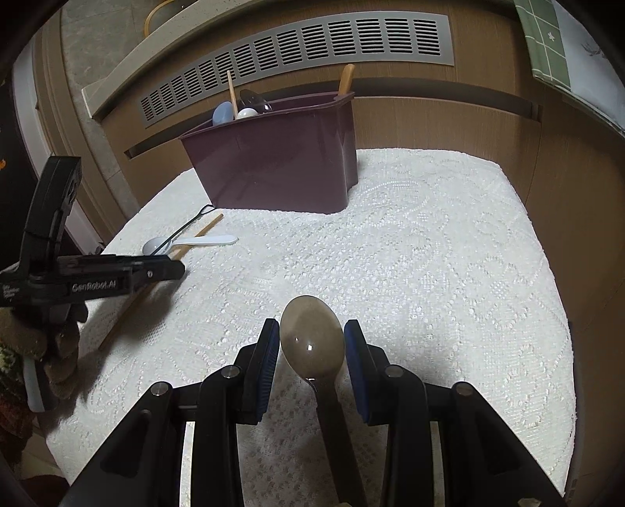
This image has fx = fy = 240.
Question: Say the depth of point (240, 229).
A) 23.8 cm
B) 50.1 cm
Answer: A)

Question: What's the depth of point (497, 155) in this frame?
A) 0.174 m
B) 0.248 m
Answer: B)

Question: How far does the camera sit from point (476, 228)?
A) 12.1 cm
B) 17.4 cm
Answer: B)

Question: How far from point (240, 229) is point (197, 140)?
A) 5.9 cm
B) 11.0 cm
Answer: B)

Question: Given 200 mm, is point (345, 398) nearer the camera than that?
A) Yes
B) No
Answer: A)

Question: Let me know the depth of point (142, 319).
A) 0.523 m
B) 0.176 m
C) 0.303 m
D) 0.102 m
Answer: B)

